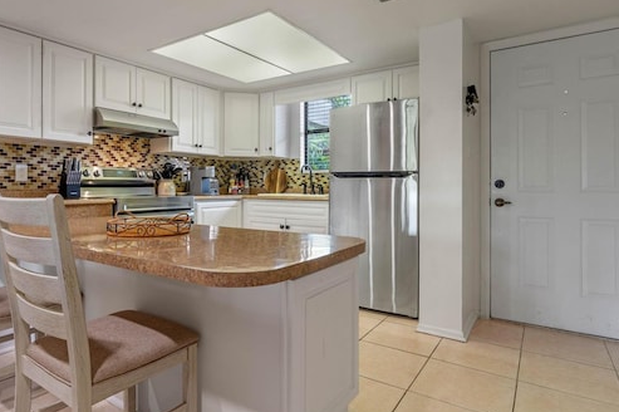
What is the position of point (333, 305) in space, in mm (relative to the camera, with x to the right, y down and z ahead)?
(80, 359, 1371)

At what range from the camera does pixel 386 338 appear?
2599 mm

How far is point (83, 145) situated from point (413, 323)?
3.11 meters

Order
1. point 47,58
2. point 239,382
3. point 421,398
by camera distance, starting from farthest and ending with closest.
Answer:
point 47,58 → point 421,398 → point 239,382

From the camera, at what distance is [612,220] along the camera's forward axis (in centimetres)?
267

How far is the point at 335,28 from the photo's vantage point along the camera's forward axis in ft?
8.52

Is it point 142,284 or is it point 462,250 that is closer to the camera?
point 142,284

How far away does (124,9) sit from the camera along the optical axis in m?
2.23

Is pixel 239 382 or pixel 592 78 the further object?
pixel 592 78

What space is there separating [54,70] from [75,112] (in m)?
0.33

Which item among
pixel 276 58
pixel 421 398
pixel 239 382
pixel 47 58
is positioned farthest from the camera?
pixel 276 58

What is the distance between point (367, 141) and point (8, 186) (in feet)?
9.27

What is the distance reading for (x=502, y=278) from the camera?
9.86ft

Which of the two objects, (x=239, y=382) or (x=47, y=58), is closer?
(x=239, y=382)

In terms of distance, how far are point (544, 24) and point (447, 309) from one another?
2053 mm

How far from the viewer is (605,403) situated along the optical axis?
1902 mm

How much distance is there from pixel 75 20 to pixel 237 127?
203 cm

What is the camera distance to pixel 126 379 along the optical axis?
107 cm

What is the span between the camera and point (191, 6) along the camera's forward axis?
2.23 meters

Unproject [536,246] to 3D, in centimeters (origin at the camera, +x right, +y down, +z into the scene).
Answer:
(164, 29, 289)

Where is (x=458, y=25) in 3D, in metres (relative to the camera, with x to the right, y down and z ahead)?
(0.97, -1.19, 2.50)

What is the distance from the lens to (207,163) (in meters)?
4.42

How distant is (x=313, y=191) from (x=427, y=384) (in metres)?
2.54
